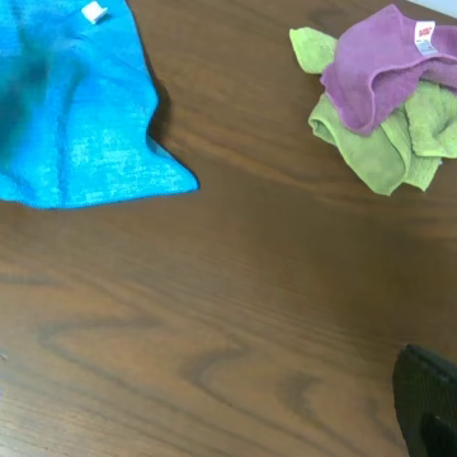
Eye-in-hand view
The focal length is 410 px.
Query: Moving the blue cloth @ (46, 107) toward the purple cloth @ (371, 76): is that a move to the left or to the right in this view?
A. right B. left
Result: A
Query: Is 540 millimetres of forward travel enough to carry the fingertips beyond the point where they line up with the purple cloth @ (371, 76)?
A. Yes B. No
Result: A
